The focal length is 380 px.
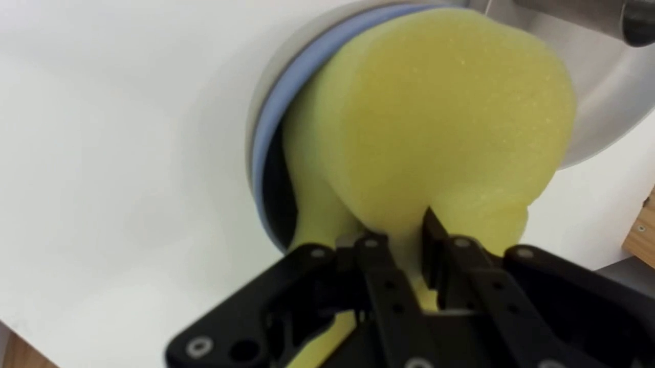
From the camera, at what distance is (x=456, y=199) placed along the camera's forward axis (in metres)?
0.15

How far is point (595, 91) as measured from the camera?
0.31m

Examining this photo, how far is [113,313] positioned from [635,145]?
1.765 ft

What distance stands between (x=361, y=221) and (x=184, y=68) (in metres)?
0.15

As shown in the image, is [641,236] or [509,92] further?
[641,236]

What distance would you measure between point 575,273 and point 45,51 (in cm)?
25.0

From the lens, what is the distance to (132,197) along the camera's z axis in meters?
0.25

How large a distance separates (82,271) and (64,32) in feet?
0.54

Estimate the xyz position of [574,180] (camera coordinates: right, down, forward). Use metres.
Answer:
(0.268, -0.005, 0.408)

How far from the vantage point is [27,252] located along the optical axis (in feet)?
0.81

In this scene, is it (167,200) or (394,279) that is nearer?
(394,279)

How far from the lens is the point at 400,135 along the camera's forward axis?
133mm

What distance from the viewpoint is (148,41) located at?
20.4 cm

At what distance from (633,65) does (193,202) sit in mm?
362

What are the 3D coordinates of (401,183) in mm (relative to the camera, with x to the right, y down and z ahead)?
(27, 0, 139)

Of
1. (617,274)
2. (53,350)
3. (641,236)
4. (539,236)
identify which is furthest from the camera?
(617,274)

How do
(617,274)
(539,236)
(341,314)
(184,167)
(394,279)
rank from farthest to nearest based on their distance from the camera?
(617,274), (539,236), (184,167), (341,314), (394,279)

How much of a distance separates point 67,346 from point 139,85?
0.745ft

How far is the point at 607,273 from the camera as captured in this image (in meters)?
0.57

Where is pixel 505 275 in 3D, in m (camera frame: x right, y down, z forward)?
(0.048, 0.025, 0.101)

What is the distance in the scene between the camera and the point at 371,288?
96 mm

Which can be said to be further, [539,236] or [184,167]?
[539,236]

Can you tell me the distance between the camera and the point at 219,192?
27.0 cm
